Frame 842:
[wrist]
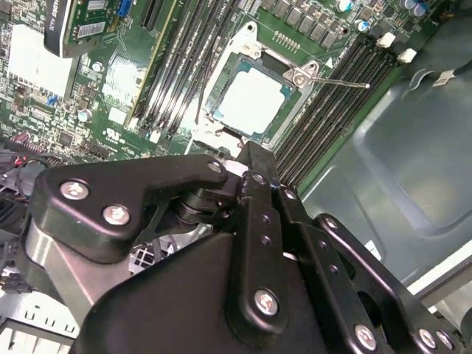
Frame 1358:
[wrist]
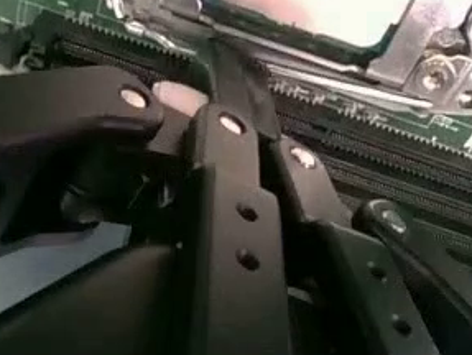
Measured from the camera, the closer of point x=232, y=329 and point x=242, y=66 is point x=232, y=329.
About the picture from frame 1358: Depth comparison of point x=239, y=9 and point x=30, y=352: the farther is point x=239, y=9.
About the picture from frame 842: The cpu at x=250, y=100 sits 9 in from the camera.
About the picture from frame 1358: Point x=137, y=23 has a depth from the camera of 6 in.
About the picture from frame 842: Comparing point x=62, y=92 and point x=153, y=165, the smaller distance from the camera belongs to point x=153, y=165.
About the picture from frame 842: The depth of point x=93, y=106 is 10 in.
